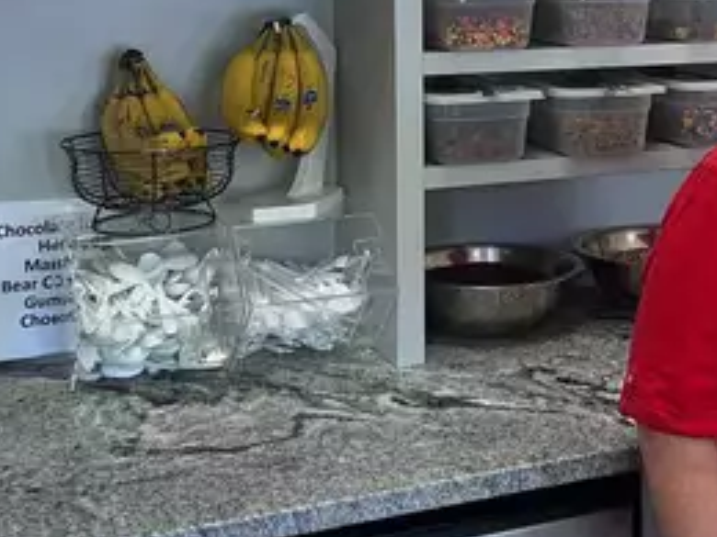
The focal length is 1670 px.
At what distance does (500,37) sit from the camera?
2.30 meters

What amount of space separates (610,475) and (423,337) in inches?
18.2

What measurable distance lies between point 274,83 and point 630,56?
51 centimetres

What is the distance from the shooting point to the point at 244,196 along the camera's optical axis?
2.52m

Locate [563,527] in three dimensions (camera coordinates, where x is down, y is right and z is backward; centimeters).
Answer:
(30, 24, -191)

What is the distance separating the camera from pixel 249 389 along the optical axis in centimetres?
220

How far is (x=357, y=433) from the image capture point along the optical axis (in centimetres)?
201

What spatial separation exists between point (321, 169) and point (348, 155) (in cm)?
5

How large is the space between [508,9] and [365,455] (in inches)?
27.7

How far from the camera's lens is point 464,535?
1883mm

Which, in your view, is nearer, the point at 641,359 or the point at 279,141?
the point at 641,359

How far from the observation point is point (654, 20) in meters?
2.44

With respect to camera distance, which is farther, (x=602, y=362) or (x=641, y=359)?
(x=602, y=362)

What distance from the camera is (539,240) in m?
2.74

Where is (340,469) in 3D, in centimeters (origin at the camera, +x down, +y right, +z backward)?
(22, -2, -187)

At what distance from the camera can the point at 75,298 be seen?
2227 mm

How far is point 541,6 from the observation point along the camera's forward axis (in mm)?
2373

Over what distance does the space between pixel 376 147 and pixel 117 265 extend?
0.39m

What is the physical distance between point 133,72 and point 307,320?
17.0 inches

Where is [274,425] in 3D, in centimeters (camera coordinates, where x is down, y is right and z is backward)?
(19, -10, -205)

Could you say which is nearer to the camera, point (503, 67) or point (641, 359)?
point (641, 359)
